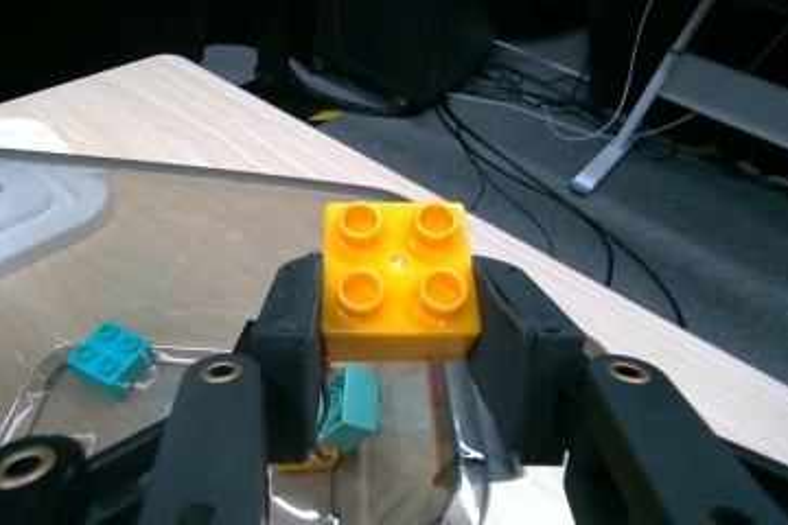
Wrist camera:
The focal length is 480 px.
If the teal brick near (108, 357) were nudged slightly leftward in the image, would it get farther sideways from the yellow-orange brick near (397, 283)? Yes.
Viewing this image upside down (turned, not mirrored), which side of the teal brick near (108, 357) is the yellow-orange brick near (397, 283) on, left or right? Left.
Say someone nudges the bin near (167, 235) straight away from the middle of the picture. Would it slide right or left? Left.
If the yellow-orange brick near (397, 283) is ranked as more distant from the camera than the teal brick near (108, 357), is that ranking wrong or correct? Wrong.
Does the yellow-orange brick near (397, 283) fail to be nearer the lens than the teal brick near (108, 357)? No.
